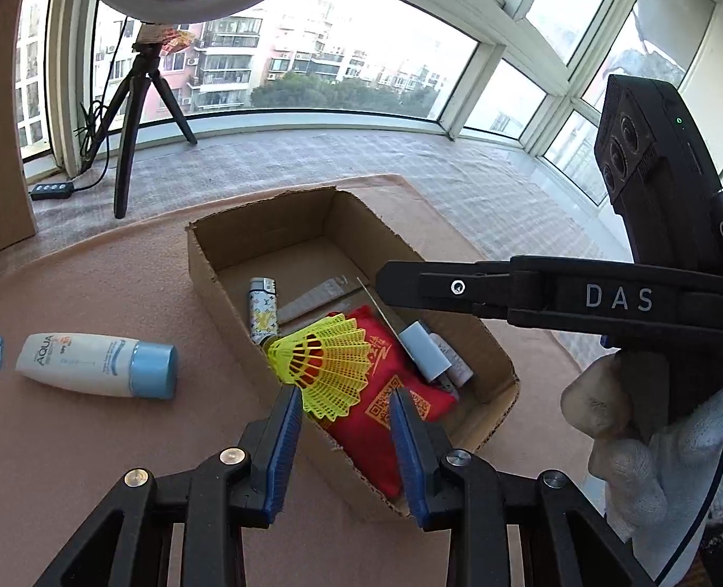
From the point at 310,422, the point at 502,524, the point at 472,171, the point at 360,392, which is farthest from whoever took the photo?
the point at 472,171

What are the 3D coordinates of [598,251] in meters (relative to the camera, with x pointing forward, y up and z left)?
(0.805, 0.136, -0.725)

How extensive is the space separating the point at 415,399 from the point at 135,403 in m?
0.20

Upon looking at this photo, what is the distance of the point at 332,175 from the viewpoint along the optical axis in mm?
467

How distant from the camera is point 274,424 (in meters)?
0.09

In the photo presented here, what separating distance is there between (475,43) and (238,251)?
83.1cm

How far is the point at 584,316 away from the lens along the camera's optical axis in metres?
0.07

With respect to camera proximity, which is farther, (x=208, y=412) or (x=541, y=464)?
(x=541, y=464)

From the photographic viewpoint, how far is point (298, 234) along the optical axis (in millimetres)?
326

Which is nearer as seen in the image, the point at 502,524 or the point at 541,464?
the point at 502,524

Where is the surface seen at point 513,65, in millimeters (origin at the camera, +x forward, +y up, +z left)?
(783, 735, -497)

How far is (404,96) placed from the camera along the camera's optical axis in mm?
684

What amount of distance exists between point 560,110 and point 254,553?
1.67 m

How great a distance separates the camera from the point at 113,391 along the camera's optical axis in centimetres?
16.3

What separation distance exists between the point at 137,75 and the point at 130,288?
0.23m

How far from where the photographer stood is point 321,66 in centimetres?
49.8

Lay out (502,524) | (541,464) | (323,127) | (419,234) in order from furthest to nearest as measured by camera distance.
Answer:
(323,127)
(419,234)
(541,464)
(502,524)

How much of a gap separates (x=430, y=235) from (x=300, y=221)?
7.91 inches

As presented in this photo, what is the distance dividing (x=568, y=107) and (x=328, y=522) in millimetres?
1629

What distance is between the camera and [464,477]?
0.222 ft

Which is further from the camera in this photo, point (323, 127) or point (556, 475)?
point (323, 127)

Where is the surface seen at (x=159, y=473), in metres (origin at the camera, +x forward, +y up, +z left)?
(0.161, -0.118, 0.132)

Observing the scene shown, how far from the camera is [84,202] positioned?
0.27m
